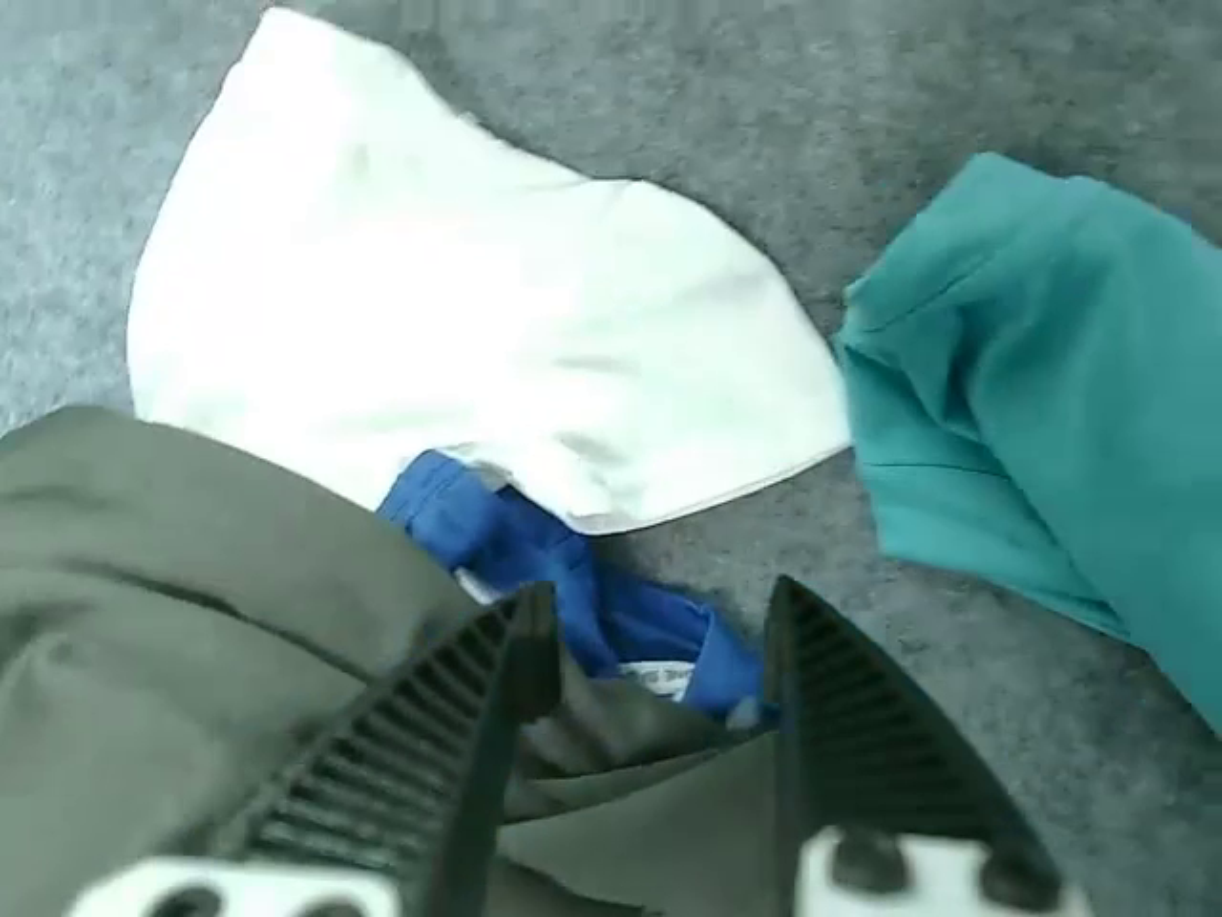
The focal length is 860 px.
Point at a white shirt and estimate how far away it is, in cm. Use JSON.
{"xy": [480, 325], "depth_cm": 25.1}
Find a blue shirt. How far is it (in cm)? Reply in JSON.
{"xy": [575, 583], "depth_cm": 23.7}
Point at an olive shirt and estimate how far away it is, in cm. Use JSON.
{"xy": [193, 633], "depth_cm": 19.6}
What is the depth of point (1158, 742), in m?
0.251
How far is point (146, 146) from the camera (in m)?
0.283
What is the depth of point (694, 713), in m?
0.237
